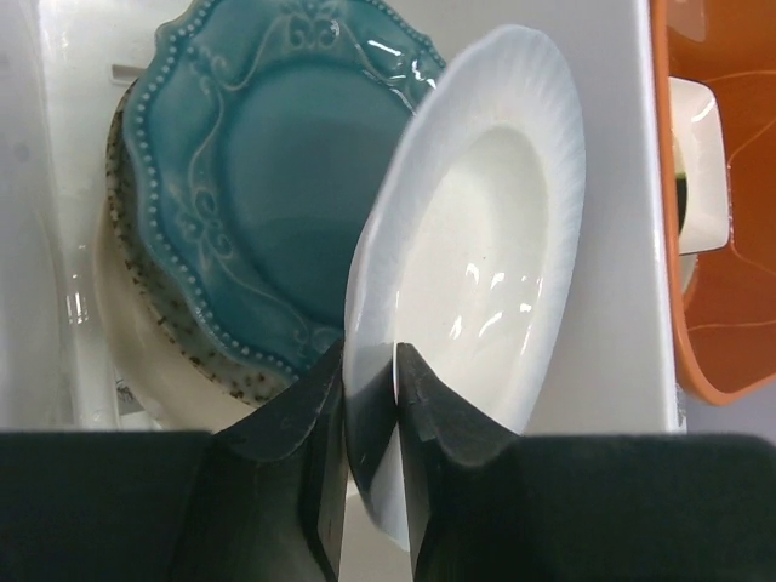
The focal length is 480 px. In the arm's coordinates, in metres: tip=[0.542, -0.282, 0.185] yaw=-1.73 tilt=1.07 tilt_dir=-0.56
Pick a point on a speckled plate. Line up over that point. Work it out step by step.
Speckled plate: at (255, 384)
Going straight down, the gripper lands at: (305, 347)
Error right in the picture ≈ -0.009 m
Error up in the picture ≈ -0.018 m
Picture right, in the arm's axes = (cos(yaw), sin(yaw)) = (cos(-1.73), sin(-1.73)) = (-0.159, -0.987)
Picture up, in the arm's axes = (-sin(yaw), cos(yaw)) = (0.987, -0.159)
Move = error right × picture right + error up × picture up = -0.009 × (-0.159, -0.987) + (-0.018) × (0.987, -0.159) = (-0.016, 0.012) m
Target = tip + move = (0.542, -0.282) + (-0.016, 0.012) = (0.526, -0.270) m
Distance to move = √((-0.016)² + 0.012²) = 0.02000 m
Lined up to begin with (within 0.02 m)? 0.02000 ≥ 0.02, so no
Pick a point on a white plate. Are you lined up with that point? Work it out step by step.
White plate: at (462, 269)
Going straight down, the gripper lands at: (305, 347)
Error right in the picture ≈ 0.057 m
Error up in the picture ≈ 0.032 m
Picture right, in the arm's axes = (cos(yaw), sin(yaw)) = (cos(-1.73), sin(-1.73)) = (-0.159, -0.987)
Picture up, in the arm's axes = (-sin(yaw), cos(yaw)) = (0.987, -0.159)
Move = error right × picture right + error up × picture up = 0.057 × (-0.159, -0.987) + 0.032 × (0.987, -0.159) = (0.023, -0.061) m
Target = tip + move = (0.542, -0.282) + (0.023, -0.061) = (0.565, -0.343) m
Distance to move = √(0.023² + (-0.061)²) = 0.065 m
Lined up (within 0.02 m)? 0.065 ≥ 0.02, so no
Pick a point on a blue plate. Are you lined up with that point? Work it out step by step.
Blue plate: at (270, 108)
Going straight down, the gripper lands at: (305, 347)
Error right in the picture ≈ -0.010 m
Error up in the picture ≈ 0.102 m
Picture right, in the arm's axes = (cos(yaw), sin(yaw)) = (cos(-1.73), sin(-1.73)) = (-0.159, -0.987)
Picture up, in the arm's axes = (-sin(yaw), cos(yaw)) = (0.987, -0.159)
Move = error right × picture right + error up × picture up = -0.010 × (-0.159, -0.987) + 0.102 × (0.987, -0.159) = (0.102, -0.006) m
Target = tip + move = (0.542, -0.282) + (0.102, -0.006) = (0.644, -0.288) m
Distance to move = √(0.102² + (-0.006)²) = 0.102 m
Lined up (within 0.02 m)? 0.102 ≥ 0.02, so no
